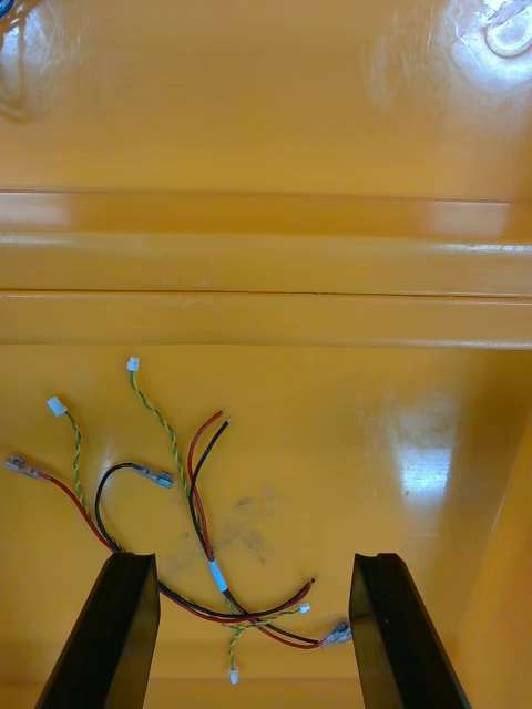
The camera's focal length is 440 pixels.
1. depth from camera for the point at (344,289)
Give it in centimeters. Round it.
approx. 11 centimeters
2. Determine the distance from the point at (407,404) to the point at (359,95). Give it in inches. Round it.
approx. 5 inches
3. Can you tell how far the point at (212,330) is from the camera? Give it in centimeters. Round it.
approx. 12 centimeters
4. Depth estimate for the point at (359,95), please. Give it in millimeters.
approx. 151 millimeters
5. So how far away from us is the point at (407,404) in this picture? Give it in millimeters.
approx. 204 millimeters
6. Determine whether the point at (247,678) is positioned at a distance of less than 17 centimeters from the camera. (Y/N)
N
